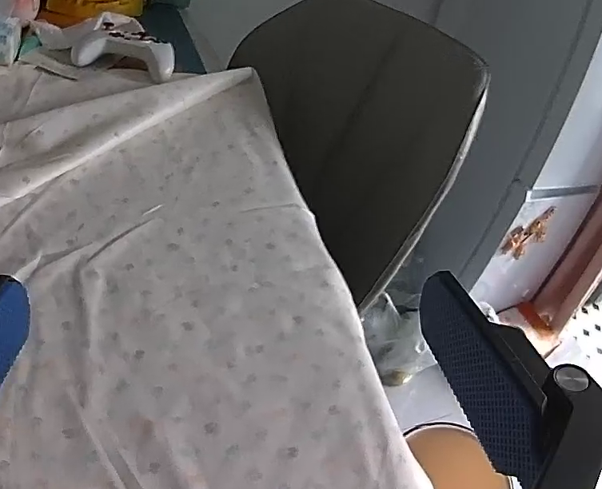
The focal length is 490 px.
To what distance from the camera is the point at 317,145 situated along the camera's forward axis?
822 mm

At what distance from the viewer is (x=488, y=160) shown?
1.193 metres

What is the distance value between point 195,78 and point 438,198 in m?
0.367

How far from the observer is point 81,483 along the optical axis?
24.4 cm

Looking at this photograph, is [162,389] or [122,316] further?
[122,316]

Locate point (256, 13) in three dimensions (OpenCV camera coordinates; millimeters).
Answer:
(-101, -568, 1115)

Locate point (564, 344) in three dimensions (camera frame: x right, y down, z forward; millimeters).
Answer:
(967, 407, 1599)

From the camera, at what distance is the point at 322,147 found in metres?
0.820

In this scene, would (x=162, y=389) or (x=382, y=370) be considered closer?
(x=162, y=389)

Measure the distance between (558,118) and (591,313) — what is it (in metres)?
1.164

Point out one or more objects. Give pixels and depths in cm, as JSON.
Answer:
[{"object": "bin", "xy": [458, 485], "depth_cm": 76.6}]

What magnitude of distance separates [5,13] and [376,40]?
58.7cm

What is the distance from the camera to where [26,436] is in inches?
9.86

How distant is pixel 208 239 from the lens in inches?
17.26

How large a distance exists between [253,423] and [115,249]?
0.186 metres

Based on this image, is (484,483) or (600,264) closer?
(484,483)

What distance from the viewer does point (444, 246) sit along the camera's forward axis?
1.354 m

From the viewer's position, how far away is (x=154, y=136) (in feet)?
1.769
